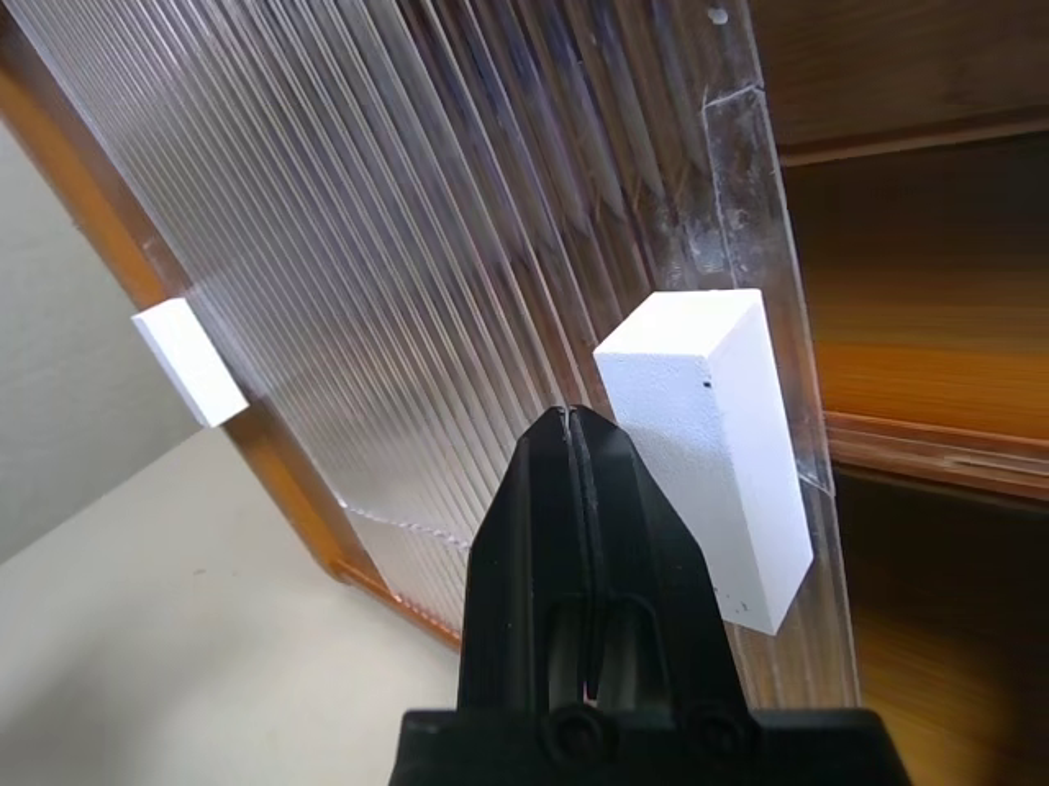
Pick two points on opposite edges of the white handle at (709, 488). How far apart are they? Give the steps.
Actual size ~ 5.8 cm
Endpoints: (671, 292), (737, 624)
Size in the image = sqrt((737 - 671)**2 + (624 - 292)**2) = 338 px
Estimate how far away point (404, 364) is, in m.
0.189
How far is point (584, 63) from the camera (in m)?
0.099
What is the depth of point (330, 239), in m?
0.180
